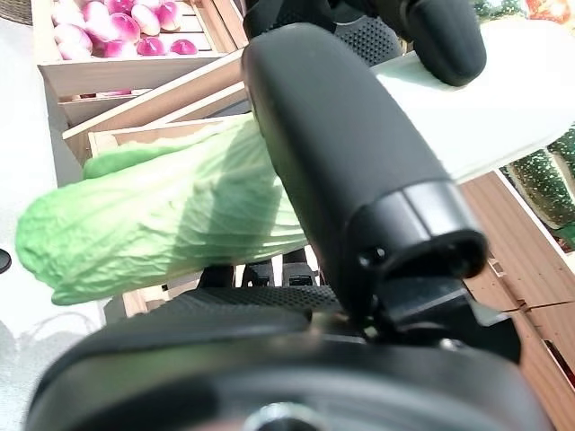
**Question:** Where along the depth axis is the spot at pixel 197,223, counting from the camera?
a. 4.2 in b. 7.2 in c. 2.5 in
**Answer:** a

